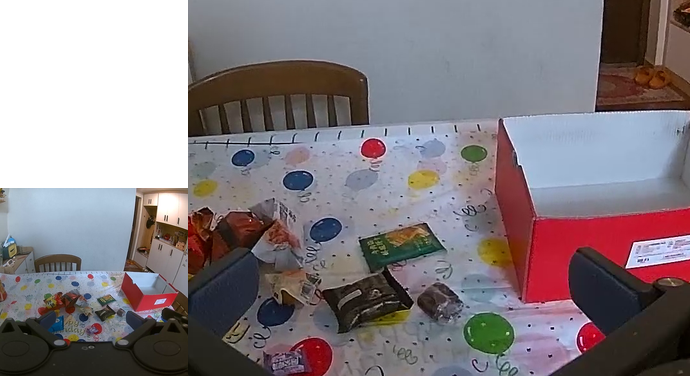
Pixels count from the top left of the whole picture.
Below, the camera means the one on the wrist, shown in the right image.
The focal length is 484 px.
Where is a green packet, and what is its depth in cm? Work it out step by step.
Pixel: (400, 243)
Edges: (363, 256), (435, 234)
Size in pixels = sqrt((435 - 363)^2 + (256 - 234)^2) = 75 px
Physical size ≈ 8.4 cm
Distance from the camera = focal length * physical size / size in pixels = 484 * 8.4 / 75 = 54.2 cm
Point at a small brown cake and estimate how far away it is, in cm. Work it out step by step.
Pixel: (441, 301)
Edges: (425, 289), (456, 318)
Size in pixels = sqrt((456 - 425)^2 + (318 - 289)^2) = 42 px
Physical size ≈ 3.9 cm
Distance from the camera = focal length * physical size / size in pixels = 484 * 3.9 / 42 = 44.9 cm
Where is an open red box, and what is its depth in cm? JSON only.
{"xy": [639, 250], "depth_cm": 40.9}
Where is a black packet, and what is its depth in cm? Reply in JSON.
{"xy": [366, 298], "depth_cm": 43.3}
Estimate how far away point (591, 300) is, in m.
0.110
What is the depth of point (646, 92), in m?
2.758
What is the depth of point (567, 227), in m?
0.396
